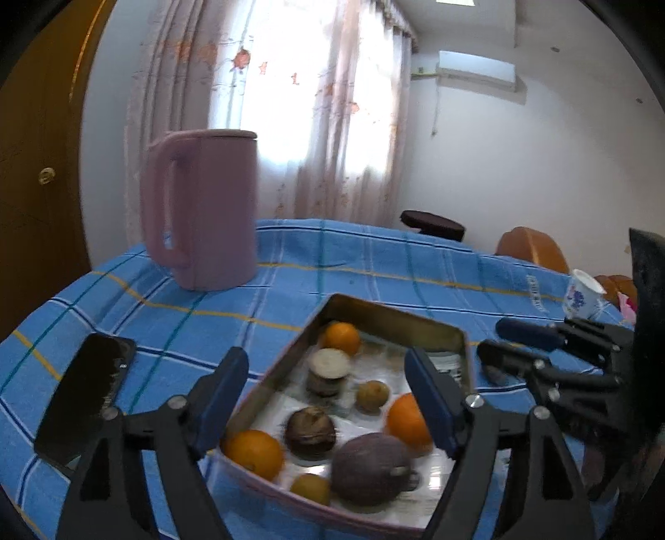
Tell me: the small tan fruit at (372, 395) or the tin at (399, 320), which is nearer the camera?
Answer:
the small tan fruit
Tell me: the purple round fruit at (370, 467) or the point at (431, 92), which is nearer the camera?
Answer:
the purple round fruit at (370, 467)
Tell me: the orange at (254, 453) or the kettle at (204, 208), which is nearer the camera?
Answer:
the orange
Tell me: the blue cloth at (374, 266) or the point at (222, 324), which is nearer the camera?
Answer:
the point at (222, 324)
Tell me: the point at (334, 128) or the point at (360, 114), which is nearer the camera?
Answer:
the point at (334, 128)
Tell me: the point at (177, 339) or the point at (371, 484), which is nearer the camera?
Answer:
the point at (371, 484)
